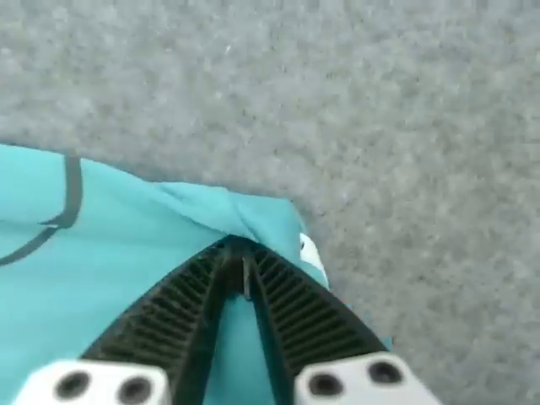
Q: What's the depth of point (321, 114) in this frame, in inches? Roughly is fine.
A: 5
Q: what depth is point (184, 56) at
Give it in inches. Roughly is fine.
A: 5
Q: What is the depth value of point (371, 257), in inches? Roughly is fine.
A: 5
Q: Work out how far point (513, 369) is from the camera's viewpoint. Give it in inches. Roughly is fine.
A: 6
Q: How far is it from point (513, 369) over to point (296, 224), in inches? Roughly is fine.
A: 4
